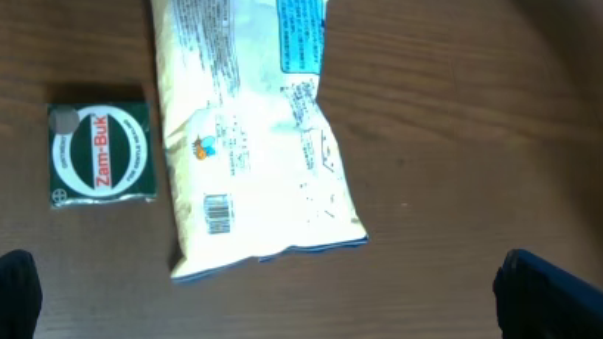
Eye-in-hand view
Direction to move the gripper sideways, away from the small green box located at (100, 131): right.
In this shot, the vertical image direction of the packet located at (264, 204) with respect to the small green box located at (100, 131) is down.
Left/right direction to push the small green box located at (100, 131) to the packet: right.
